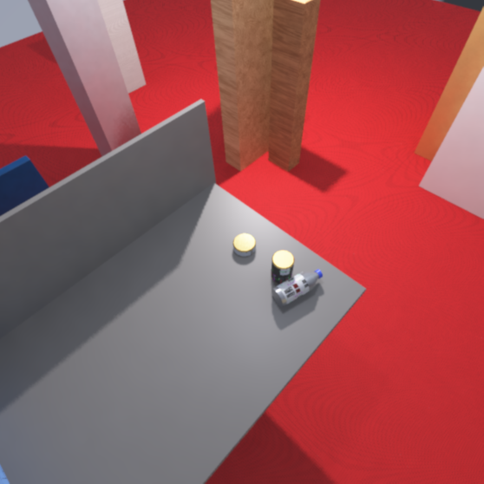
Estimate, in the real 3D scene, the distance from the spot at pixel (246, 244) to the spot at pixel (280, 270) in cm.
19.8 cm

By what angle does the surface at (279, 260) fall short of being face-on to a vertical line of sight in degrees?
1 deg

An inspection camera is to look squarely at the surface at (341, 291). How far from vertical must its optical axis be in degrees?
0 deg

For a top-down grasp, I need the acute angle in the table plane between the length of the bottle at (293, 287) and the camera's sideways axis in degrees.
31 deg

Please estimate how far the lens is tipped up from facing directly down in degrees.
35 deg

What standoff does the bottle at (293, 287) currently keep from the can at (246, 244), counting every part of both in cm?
17.4 cm

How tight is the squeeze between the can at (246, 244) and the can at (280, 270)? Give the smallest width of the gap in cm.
10.0 cm

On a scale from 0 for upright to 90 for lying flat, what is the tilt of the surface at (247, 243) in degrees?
90 deg

